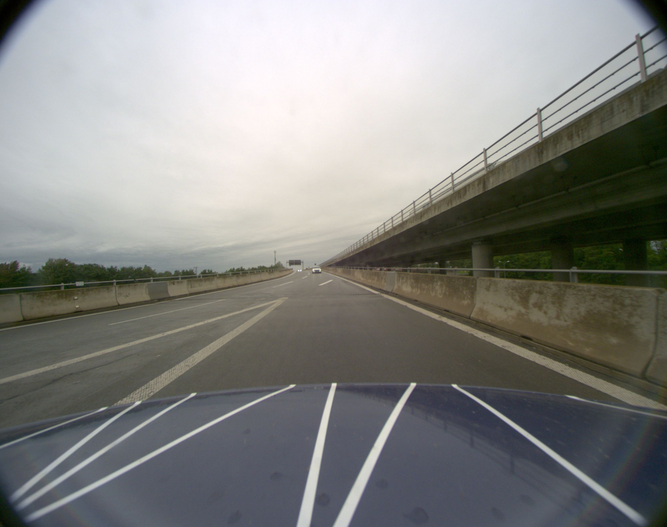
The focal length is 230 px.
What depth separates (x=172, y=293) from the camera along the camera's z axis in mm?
14653

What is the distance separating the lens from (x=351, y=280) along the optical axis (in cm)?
2277

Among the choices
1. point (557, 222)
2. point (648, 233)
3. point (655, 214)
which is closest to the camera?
point (557, 222)

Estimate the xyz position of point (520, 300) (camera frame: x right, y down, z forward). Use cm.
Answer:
(347, 65, 438)

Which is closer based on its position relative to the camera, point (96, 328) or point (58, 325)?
point (96, 328)

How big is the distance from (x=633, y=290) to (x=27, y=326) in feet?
122

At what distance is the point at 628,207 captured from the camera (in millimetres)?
7919

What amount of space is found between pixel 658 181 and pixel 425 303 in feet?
25.4

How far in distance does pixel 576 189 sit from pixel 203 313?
15554 millimetres

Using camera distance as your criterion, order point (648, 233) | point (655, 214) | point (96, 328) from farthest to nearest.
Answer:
1. point (648, 233)
2. point (655, 214)
3. point (96, 328)

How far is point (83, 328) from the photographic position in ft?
26.1

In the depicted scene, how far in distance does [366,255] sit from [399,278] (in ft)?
104

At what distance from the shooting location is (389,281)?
12031 mm

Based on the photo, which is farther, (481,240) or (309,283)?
(309,283)

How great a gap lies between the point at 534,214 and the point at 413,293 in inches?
297

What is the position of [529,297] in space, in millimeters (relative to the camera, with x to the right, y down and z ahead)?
(3450, 551, 4158)

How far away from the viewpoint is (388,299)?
10.7 m

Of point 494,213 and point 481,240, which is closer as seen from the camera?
point 494,213

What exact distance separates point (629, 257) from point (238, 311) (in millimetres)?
29998

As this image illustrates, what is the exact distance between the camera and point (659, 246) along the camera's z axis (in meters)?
62.2

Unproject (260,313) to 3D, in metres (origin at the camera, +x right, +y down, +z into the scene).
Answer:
(-2.86, 1.79, 8.97)

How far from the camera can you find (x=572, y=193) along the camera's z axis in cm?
806

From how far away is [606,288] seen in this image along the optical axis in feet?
222
